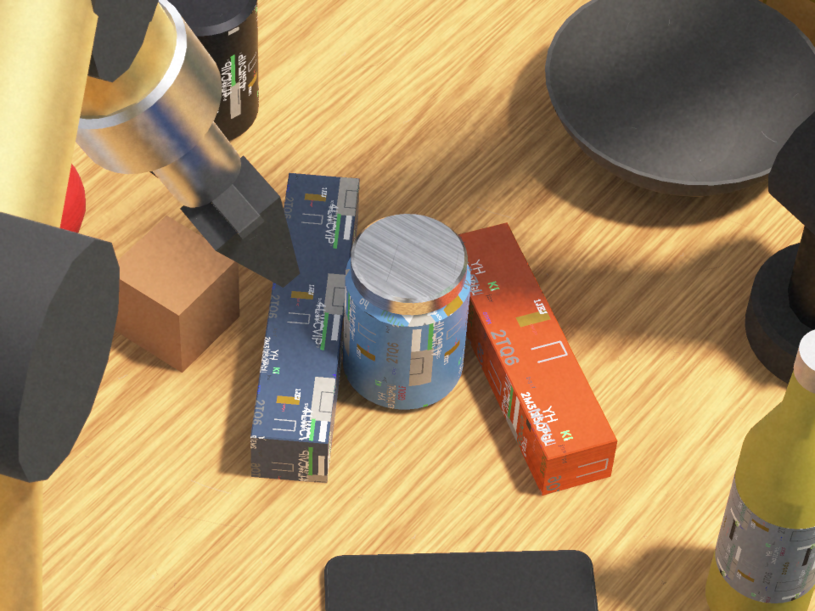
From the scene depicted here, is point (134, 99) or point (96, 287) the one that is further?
point (134, 99)

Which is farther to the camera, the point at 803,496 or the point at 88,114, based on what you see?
the point at 803,496

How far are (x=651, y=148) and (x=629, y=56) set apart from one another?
0.08 metres

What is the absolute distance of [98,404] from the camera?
1412 mm

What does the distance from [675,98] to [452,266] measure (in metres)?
0.31

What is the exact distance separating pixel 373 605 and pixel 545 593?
99mm

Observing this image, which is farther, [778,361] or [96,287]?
[778,361]

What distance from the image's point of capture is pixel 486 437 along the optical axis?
140.8 centimetres

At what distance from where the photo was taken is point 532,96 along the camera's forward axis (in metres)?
1.59

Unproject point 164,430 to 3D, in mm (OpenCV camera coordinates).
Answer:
(-147, 76, 1402)

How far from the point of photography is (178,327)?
54.96 inches

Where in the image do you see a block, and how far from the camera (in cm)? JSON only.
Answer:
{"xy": [176, 294], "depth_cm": 139.6}

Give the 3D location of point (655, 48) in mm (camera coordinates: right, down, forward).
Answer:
(172, -177, 1601)

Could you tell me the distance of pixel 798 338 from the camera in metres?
1.42

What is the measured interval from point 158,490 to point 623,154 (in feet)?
1.32

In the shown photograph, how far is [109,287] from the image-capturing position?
2.399 feet

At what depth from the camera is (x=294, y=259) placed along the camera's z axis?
108.3 centimetres

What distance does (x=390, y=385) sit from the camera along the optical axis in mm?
1395

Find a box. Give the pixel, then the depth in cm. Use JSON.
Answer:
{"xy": [306, 334], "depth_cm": 139.9}
